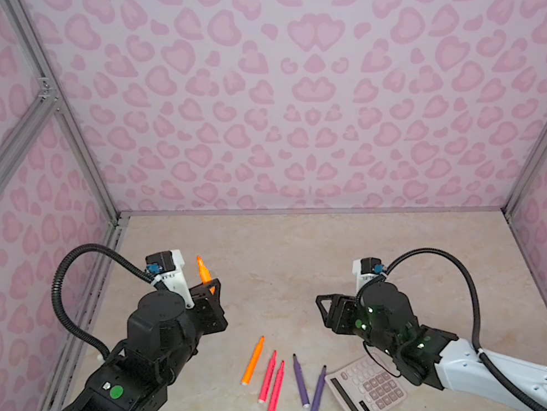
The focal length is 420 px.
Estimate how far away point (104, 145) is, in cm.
108.6
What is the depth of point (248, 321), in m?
1.010
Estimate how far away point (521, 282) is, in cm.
107.4
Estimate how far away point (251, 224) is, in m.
1.209
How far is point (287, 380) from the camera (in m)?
0.909
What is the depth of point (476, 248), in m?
1.149
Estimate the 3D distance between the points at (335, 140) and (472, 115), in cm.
34.4
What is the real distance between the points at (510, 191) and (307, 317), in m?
0.716
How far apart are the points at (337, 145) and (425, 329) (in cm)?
59.0
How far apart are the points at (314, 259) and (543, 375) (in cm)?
68.2
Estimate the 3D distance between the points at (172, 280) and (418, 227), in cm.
81.0
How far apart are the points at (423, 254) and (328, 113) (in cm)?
47.5
